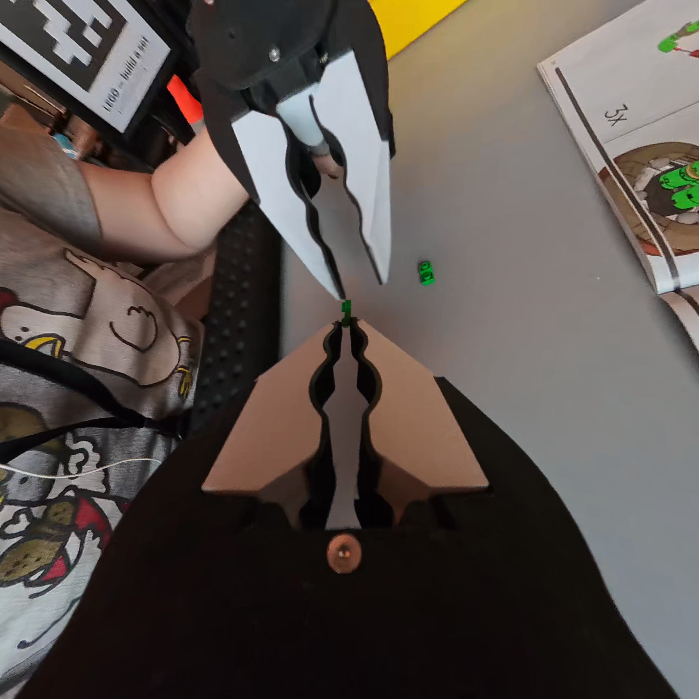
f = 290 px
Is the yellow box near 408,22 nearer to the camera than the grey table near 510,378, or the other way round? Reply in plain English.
When the grey table near 510,378 and the yellow box near 408,22 are compared by distance to the camera, the closer is the grey table.
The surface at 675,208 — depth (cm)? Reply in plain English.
The distance between the camera and the surface at 675,208 comes out to 13.8 centimeters.
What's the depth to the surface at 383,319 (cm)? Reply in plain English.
Looking through the camera, the surface at 383,319 is about 21.4 centimeters away.
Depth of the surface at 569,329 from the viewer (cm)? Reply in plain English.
The estimated depth of the surface at 569,329 from the camera is 15.0 centimeters.
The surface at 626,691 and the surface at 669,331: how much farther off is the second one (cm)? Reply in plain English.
Depth-wise, the surface at 669,331 exceeds the surface at 626,691 by 9.2 centimeters.
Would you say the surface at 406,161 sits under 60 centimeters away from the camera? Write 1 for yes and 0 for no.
1
